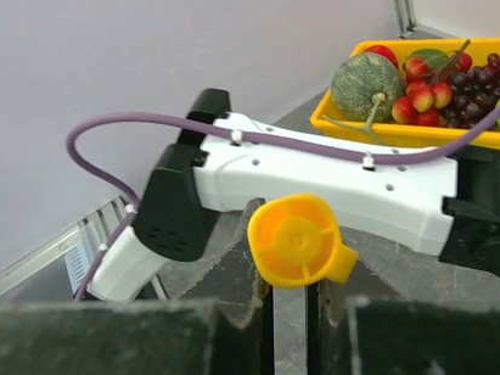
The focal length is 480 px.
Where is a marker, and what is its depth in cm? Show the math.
Pixel: (298, 242)
Endpoints: (296, 194), (306, 284)
Span in the image = √((306 − 296)² + (284 − 194)²) = 91 px
Physical span ≈ 1.7 cm
Distance = focal length × physical span / span in the image = 480 × 1.7 / 91 = 9.0 cm
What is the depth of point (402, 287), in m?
0.60
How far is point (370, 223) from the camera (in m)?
0.33
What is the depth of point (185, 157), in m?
0.34
